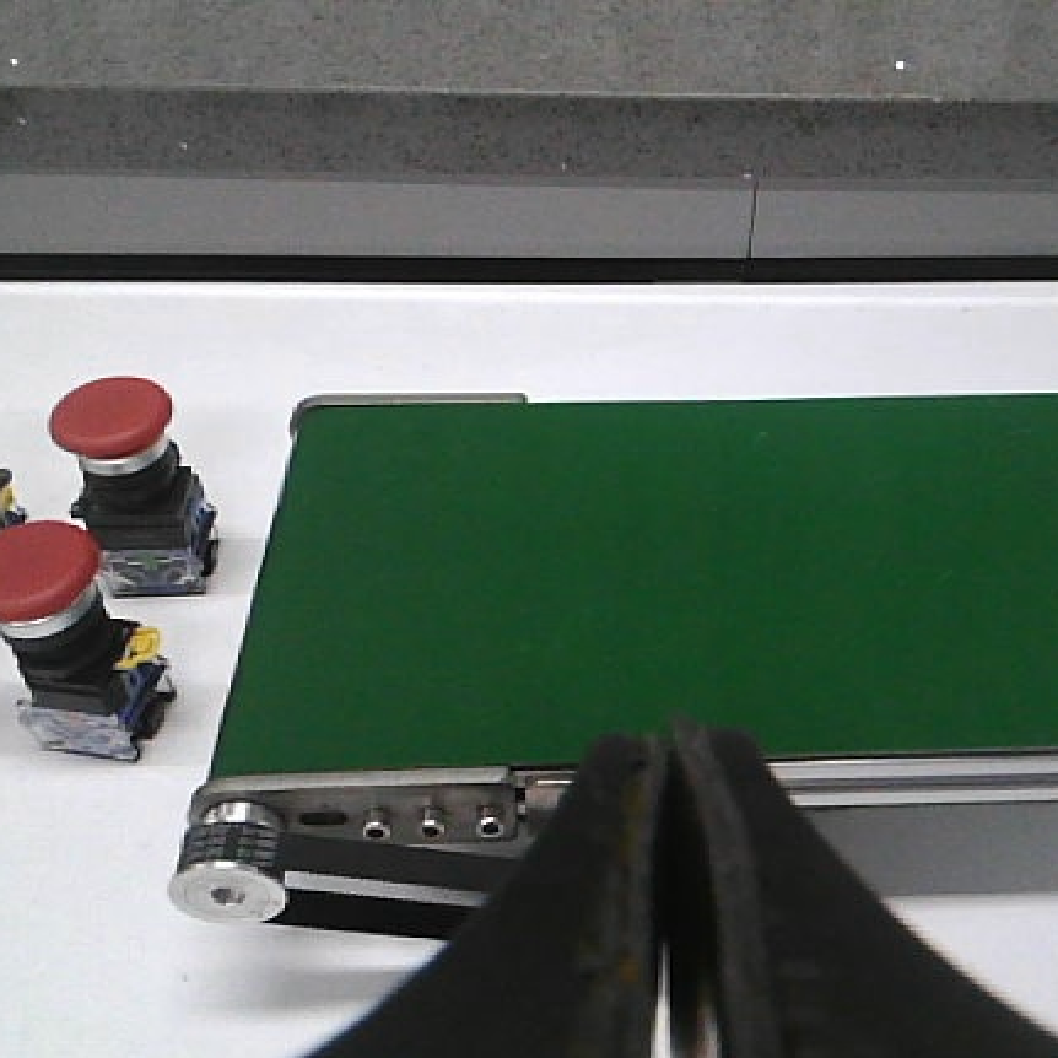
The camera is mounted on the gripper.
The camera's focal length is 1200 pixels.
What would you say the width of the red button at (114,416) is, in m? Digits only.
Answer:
0.037
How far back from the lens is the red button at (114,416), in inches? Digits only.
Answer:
15.5
